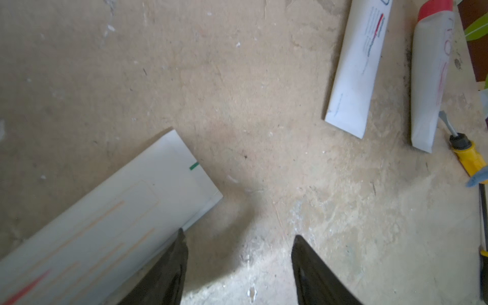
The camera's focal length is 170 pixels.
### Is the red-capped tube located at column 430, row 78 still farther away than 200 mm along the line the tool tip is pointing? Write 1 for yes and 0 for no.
0

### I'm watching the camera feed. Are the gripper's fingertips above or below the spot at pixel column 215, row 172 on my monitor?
Below

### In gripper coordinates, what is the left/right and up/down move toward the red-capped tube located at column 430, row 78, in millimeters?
Right by 206 mm / up by 69 mm

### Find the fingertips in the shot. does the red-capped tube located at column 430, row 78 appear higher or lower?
Higher

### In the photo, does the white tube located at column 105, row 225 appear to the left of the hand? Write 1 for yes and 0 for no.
1

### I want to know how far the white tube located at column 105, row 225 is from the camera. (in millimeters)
89 mm

